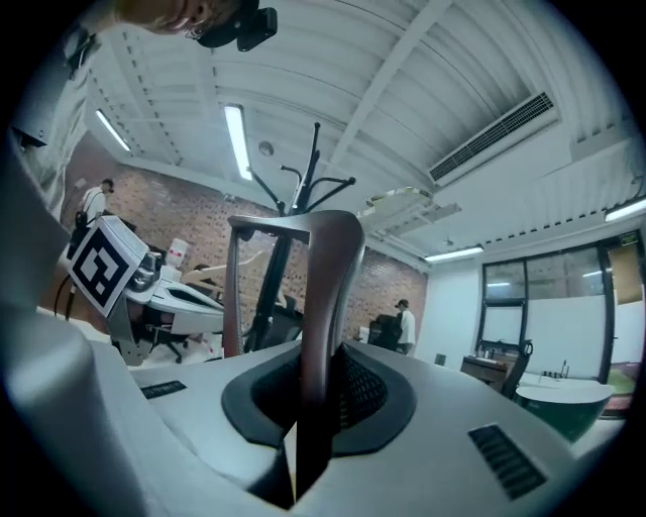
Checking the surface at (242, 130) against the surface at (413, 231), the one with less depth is the surface at (242, 130).
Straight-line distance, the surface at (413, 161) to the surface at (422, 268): 371 cm.
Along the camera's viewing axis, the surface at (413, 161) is 182 cm out.
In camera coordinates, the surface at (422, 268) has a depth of 444 cm.
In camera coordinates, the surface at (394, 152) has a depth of 183 cm.
